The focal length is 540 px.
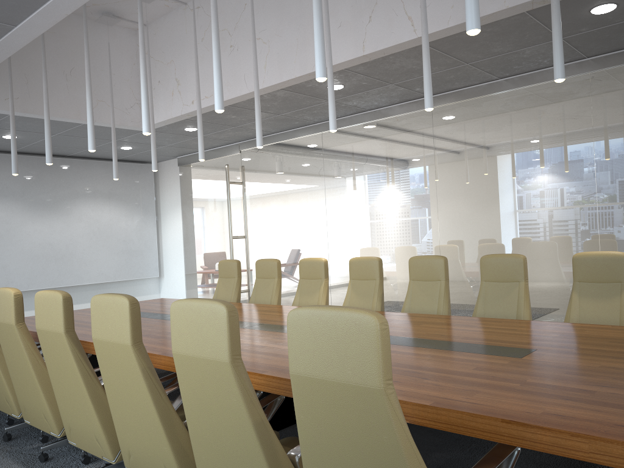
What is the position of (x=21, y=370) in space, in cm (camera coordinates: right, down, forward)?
(-220, 104, 410)

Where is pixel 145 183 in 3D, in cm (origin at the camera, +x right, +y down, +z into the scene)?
(-361, -109, 1171)

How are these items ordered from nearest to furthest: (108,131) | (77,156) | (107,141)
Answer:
(108,131) → (107,141) → (77,156)

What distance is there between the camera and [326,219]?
8.77 metres

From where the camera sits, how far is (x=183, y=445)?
295 cm

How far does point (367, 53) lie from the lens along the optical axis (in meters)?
5.50

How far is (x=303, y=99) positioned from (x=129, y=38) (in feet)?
10.2

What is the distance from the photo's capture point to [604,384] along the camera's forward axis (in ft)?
8.32

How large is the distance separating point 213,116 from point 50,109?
2.18 m

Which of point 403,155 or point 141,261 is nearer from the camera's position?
point 403,155

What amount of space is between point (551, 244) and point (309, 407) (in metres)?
5.28

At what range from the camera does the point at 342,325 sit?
1886 millimetres

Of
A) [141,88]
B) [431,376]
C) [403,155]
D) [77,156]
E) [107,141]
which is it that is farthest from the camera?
[77,156]

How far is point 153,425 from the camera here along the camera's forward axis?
2931mm

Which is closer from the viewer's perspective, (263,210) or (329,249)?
(329,249)

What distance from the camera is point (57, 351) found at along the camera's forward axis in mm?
3518

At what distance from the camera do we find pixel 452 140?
7.25 m

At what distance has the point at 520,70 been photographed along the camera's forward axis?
6.42 metres

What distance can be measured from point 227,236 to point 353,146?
3.38 m

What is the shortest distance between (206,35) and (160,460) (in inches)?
228

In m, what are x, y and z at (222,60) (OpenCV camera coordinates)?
(-1.16, -2.26, 7.02)

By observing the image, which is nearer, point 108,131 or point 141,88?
point 141,88

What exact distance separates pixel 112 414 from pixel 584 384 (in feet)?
8.55
